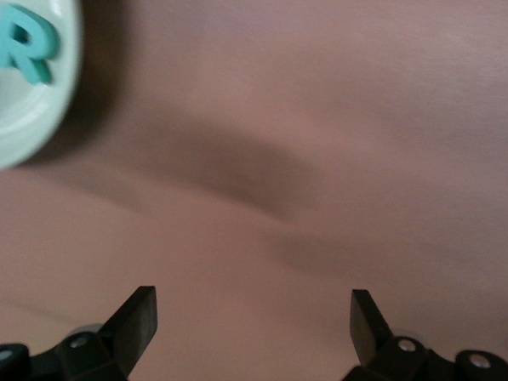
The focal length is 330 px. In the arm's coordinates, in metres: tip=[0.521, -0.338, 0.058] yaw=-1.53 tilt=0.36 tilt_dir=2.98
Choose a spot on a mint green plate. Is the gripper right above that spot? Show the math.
Mint green plate: at (32, 109)
Going straight down, the gripper lands at: (266, 231)
Gap right in the image: about -0.130 m
Gap up in the image: about 0.086 m
Image right, in the arm's axes = (cos(yaw), sin(yaw)) = (cos(-1.53), sin(-1.53)) = (0.041, -0.999)
Image up, in the arm's axes = (-sin(yaw), cos(yaw)) = (0.999, 0.041)
Move = gap right * image right + gap up * image up = -0.130 * (0.041, -0.999) + 0.086 * (0.999, 0.041) = (0.081, 0.133) m
New position = tip + move = (0.521, -0.338) + (0.081, 0.133) = (0.602, -0.205) m
Length of the move = sqrt(0.081^2 + 0.133^2) = 0.156 m
Lined up (within 0.02 m)? 0.156 >= 0.02, so no
